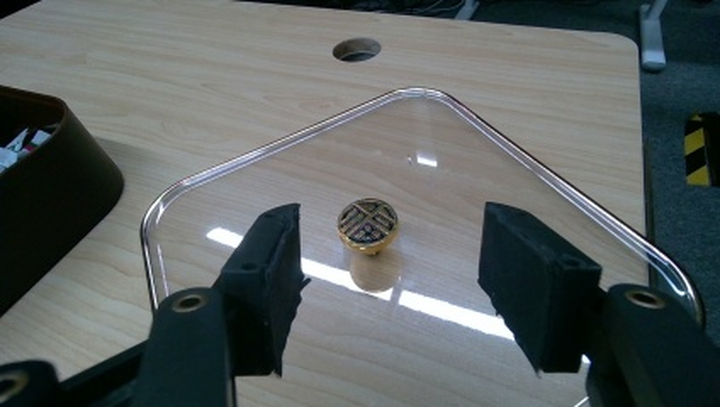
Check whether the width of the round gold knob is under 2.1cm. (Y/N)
N
